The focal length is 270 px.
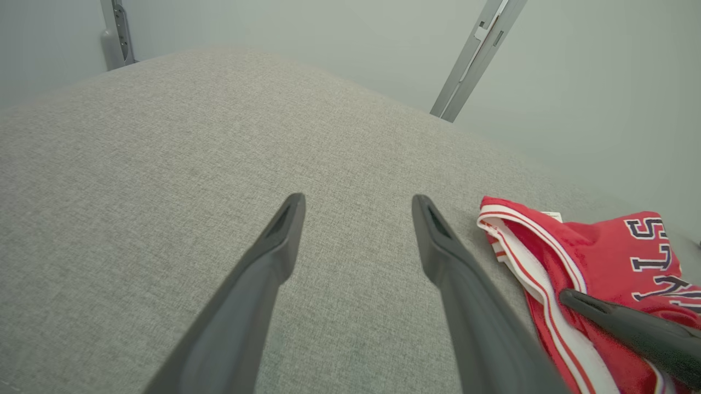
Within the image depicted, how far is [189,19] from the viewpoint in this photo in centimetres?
76.7

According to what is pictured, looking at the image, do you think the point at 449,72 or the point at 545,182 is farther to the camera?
the point at 449,72

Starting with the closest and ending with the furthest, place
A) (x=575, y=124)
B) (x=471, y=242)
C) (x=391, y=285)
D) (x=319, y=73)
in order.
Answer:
(x=391, y=285) < (x=471, y=242) < (x=319, y=73) < (x=575, y=124)

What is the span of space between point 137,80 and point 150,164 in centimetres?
15.8

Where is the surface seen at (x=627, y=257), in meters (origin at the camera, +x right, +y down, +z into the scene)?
(0.239, 0.060, 0.218)

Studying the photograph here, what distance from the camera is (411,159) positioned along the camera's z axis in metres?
0.302

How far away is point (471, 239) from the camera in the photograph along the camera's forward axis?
23.5cm

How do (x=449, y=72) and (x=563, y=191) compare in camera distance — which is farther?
(x=449, y=72)

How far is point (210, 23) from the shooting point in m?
0.764

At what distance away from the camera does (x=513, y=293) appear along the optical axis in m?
0.206

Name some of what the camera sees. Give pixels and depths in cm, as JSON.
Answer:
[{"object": "garment", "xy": [591, 258], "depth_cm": 21.9}]

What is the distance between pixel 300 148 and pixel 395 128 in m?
0.143

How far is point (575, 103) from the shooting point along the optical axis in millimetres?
663

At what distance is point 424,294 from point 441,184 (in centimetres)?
13.2

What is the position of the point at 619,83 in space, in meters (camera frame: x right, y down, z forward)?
(0.650, -0.253, 0.611)

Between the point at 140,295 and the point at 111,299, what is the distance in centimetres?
1.5

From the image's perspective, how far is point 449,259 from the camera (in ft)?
0.249

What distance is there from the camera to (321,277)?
0.590 feet
